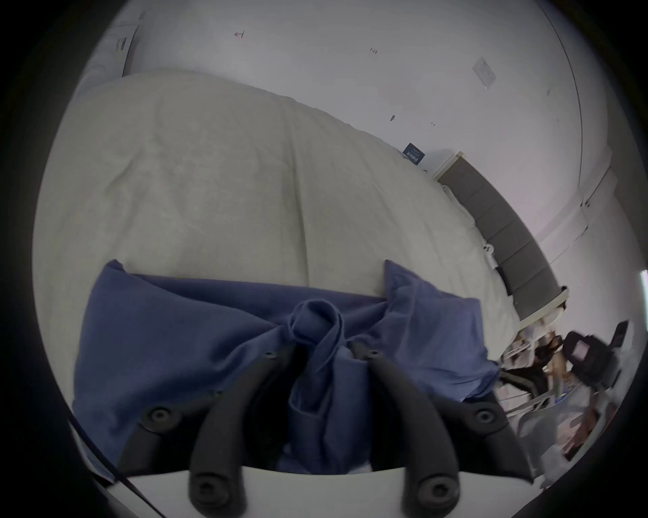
So how far away from us is the point at (353, 136) in this picture?
24.7 inches
So how far away from us is the point at (374, 367) in this picture?
2.9 inches
So how far away from us is the point at (436, 262) in this picture?
13.6 inches
So how far away from us is the point at (283, 226) in this picture?
7.3 inches
